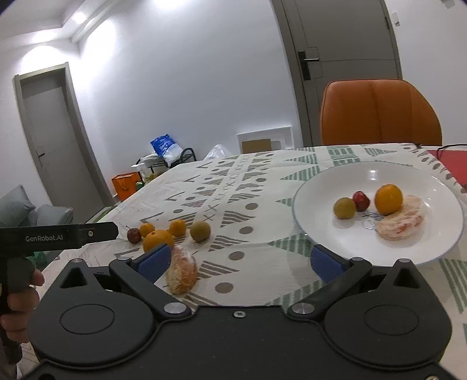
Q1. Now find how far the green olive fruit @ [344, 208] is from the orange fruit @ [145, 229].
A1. The distance is about 27.9cm.

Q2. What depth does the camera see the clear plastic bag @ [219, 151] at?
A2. 173.4cm.

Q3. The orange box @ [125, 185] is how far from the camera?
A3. I'd estimate 233.4cm.

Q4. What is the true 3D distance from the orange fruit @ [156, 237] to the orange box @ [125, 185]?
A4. That's roughly 243.5cm.

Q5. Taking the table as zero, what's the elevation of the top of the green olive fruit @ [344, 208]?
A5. Its top is 2.6cm up.

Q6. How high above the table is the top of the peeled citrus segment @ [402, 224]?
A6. It reaches 2.5cm.

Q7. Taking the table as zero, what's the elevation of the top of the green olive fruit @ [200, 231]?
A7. Its top is 1.9cm up.

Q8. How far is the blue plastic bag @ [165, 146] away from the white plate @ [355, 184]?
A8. I get 188.6cm.

